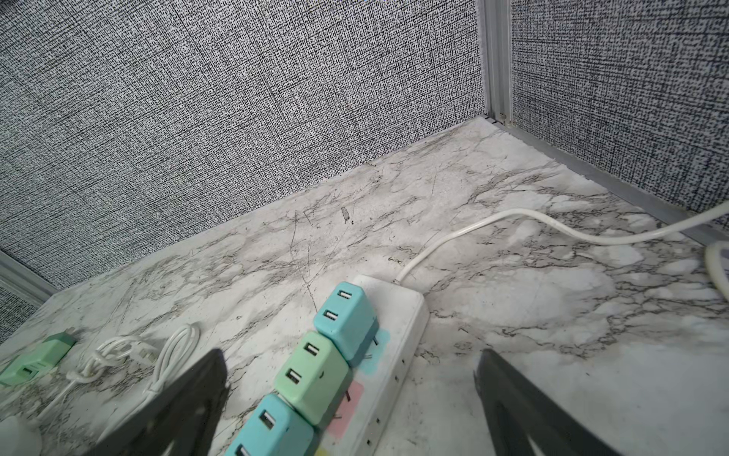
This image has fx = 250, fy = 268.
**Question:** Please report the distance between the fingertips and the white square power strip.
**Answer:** 11.1 centimeters

